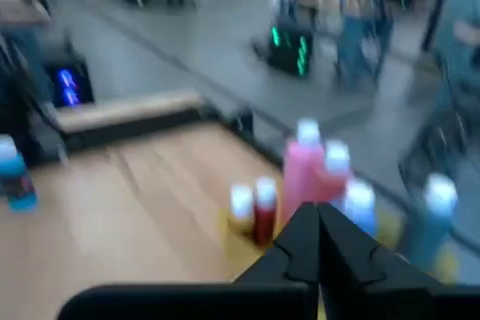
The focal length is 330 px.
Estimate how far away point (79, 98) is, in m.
2.082
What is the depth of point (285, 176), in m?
0.448
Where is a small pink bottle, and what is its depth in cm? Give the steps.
Position in the image: (334, 172)
Endpoints: (316, 170), (350, 170)
Apparent size = 350 − 316 = 34 px
True size ≈ 4.0 cm
Distance from the camera = focal length × true size ÷ apparent size = 330 × 4.0 ÷ 34 = 38.8 cm
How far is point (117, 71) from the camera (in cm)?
321.2
